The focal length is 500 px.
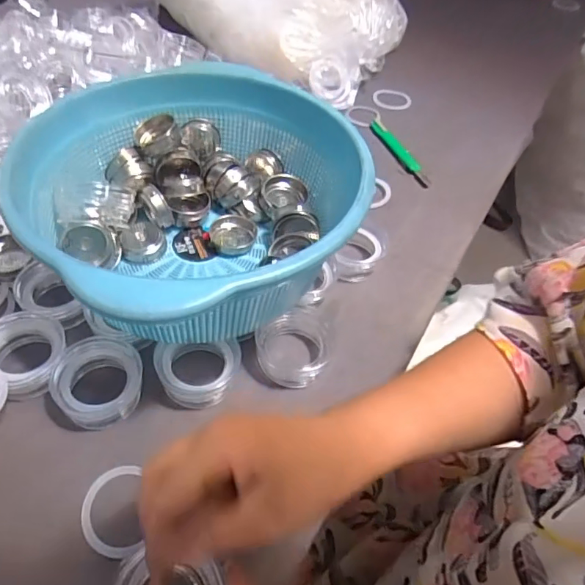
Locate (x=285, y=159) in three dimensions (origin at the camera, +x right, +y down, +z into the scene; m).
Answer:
(-0.009, -0.136, 0.498)

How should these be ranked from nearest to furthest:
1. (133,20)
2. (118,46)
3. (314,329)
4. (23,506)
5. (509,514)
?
(509,514) < (23,506) < (314,329) < (118,46) < (133,20)

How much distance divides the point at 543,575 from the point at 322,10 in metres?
0.722

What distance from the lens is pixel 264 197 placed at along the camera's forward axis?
1.608ft

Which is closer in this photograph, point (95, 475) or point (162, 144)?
point (95, 475)

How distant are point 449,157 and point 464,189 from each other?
0.077m

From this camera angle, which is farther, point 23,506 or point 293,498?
point 23,506

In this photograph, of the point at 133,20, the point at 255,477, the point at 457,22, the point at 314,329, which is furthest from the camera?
the point at 457,22

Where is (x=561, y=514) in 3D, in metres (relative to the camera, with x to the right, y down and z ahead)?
(0.122, 0.101, 0.250)

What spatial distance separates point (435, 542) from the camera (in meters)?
0.365

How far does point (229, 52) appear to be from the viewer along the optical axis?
0.756 meters

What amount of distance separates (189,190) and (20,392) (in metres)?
0.227

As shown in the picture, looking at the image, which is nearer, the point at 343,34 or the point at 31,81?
the point at 31,81

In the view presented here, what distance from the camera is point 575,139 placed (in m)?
1.329

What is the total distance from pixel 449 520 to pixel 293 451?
165 mm

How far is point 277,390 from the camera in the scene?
1.410 ft

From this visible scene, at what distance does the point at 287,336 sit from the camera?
468 mm

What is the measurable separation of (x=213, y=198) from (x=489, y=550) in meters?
0.359

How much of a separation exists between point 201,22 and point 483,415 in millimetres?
723

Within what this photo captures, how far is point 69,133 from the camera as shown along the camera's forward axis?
0.424 m

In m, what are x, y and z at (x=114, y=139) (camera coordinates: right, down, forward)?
(-0.176, -0.152, 0.469)

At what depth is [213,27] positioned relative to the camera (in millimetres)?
750

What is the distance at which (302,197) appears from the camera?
491mm
